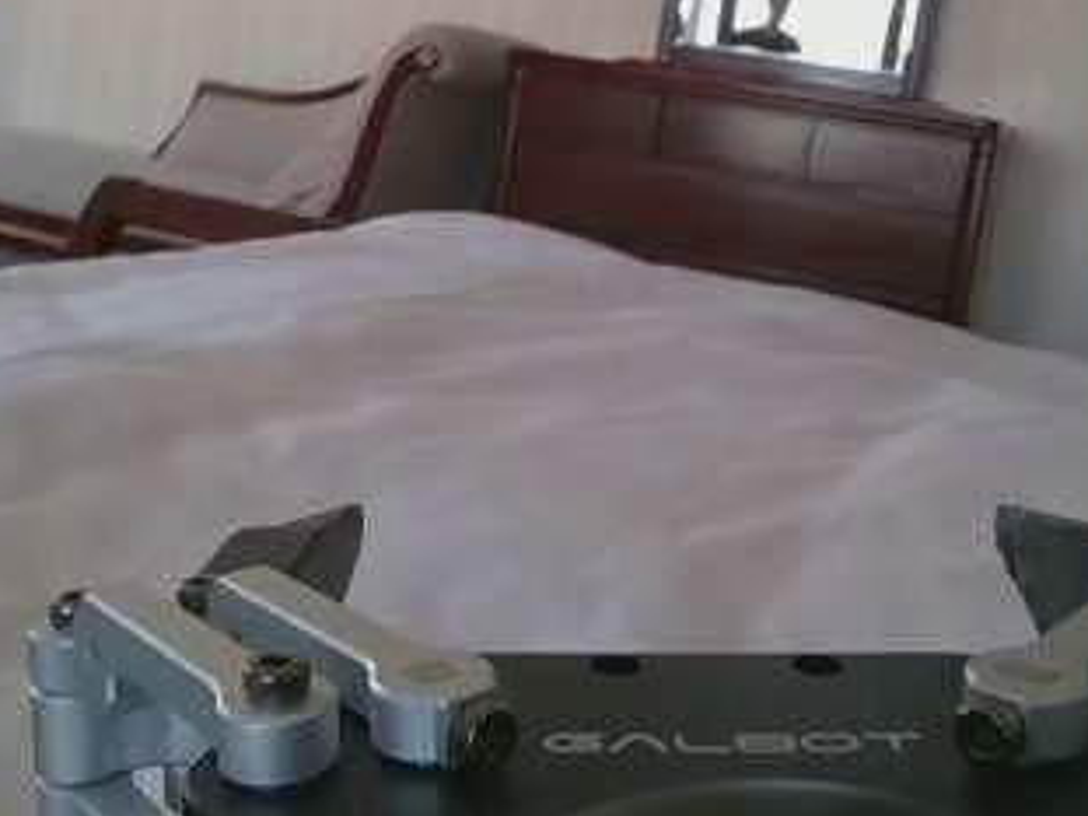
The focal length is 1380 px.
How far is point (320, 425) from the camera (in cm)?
70.6
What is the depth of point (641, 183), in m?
3.218
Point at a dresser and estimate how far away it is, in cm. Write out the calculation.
Location: (792, 183)
Opposite edges: (509, 122), (988, 223)
Size in the image = √((988 - 509)² + (223 - 122)²) = 490 px
Actual size ≈ 114.4 cm
Distance from the camera = focal length × actual size / size in the image = 1380 × 114.4 / 490 = 322.2 cm
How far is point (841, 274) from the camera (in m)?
3.067
